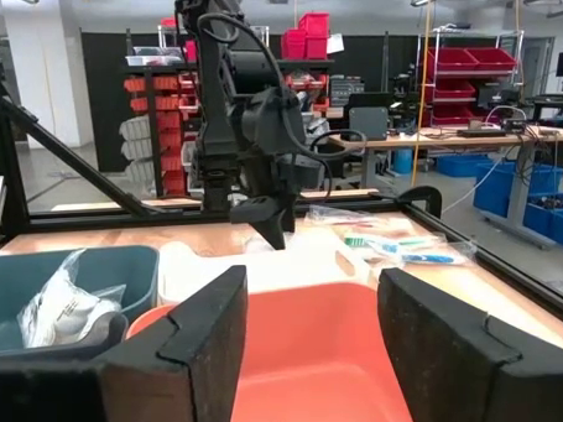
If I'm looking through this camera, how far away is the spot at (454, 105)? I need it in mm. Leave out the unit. 3514
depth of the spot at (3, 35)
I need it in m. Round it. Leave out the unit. 4.20
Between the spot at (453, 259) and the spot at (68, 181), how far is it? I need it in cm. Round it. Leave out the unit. 371
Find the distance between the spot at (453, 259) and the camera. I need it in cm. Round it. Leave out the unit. 58
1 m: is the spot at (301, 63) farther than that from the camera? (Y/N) Y
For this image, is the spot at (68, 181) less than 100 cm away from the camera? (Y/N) N
